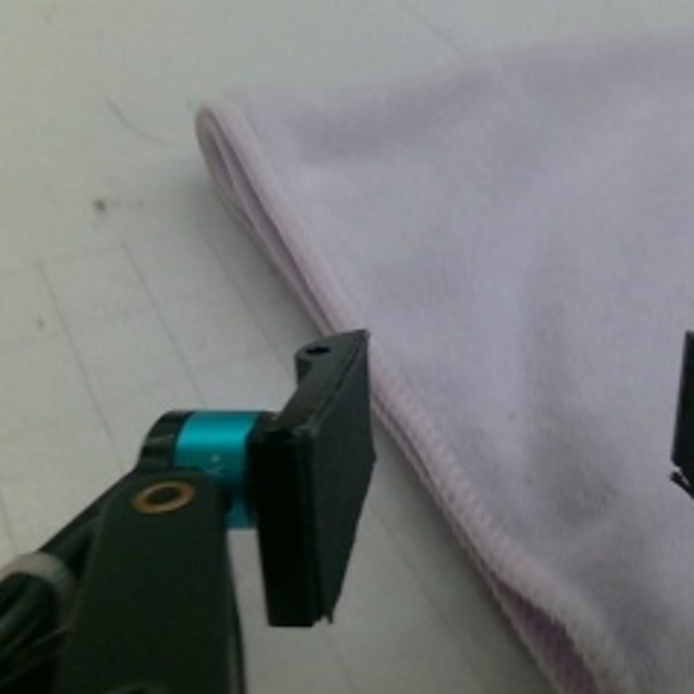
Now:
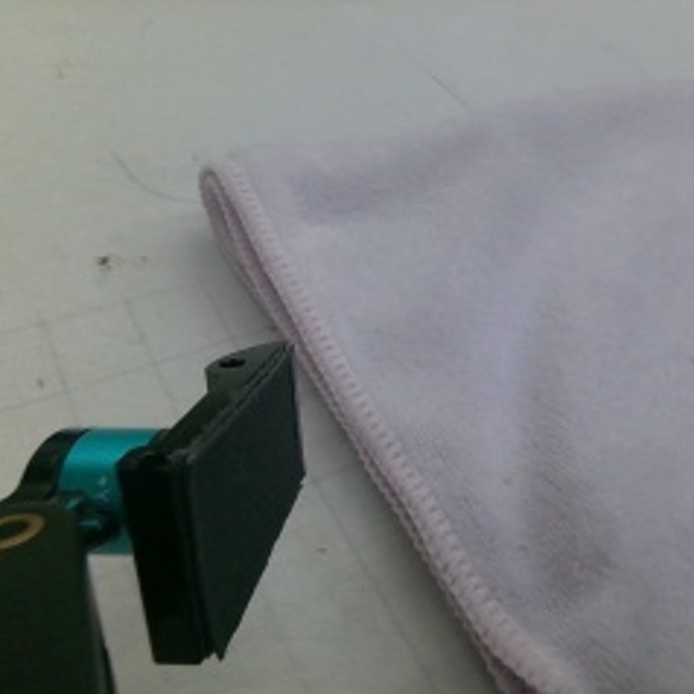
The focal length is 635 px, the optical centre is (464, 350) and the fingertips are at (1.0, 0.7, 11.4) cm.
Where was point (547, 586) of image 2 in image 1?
[551, 514]
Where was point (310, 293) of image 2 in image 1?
[312, 233]
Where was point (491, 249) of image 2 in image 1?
[493, 192]
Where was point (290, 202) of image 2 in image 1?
[289, 143]
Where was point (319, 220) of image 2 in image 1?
[319, 161]
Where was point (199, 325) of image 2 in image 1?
[199, 268]
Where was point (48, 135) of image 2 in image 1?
[37, 79]
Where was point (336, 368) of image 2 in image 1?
[339, 307]
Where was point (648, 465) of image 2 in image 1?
[651, 401]
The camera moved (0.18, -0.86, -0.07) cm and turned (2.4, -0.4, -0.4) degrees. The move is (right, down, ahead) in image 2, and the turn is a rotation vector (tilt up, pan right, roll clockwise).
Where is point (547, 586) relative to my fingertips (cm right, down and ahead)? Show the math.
Match in image 1: (551, 514)
Lens distortion: small
Without the rotation = (551, 514) rotated by (-2.4, 0.4, 0.4) degrees = (555, 544)
Disparity in y = 544 - 586 = -42 px
Pixels from centre = 544 - 350 = 194 px
Depth = (focal length · move down - pixels from centre · move ahead) / disparity = (635 · (-0.86) - 194 · (-0.07)) / (-42) = (-546.1 - (-13.58)) / (-42) = -532.52 / (-42) = 12.7 cm
Right of the camera = (x - centre x) · depth / focal length = (547 - 464) · 12.7 / 635 = 1.7 cm
Down from the camera = (y - centre y) · depth / focal length = (586 - 350) · 12.7 / 635 = 4.7 cm
From the fingertips = (right, down, depth) - fingertips = (1.7, 4.7, 12.7) - (1.0, 0.7, 11.4) = (0.7, 4.0, 1.3) cm
Is that point where the fingertips would close? no
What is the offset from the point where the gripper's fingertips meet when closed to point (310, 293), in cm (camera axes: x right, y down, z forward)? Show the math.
Match in image 1: (312, 233)
Lens distortion: small
Without the rotation = (312, 233) rotated by (-2.4, 0.4, 0.4) degrees = (318, 259)
Disparity in y = 259 - 293 = -34 px
Pixels from centre = 259 - 350 = -91 px
Depth = (focal length · move down - pixels from centre · move ahead) / disparity = (635 · (-0.86) - (-91) · (-0.07)) / (-34) = (-546.1 - 6.37) / (-34) = -552.47 / (-34) = 16.2 cm
Right of the camera = (x - centre x) · depth / focal length = (310 - 464) · 16.2 / 635 = -3.9 cm
Down from the camera = (y - centre y) · depth / focal length = (293 - 350) · 16.2 / 635 = -1.5 cm
From the fingertips = (right, down, depth) - fingertips = (-3.9, -1.5, 16.2) - (1.0, 0.7, 11.4) = (-4.9, -2.2, 4.8) cm
Is that point where the fingertips would close? no
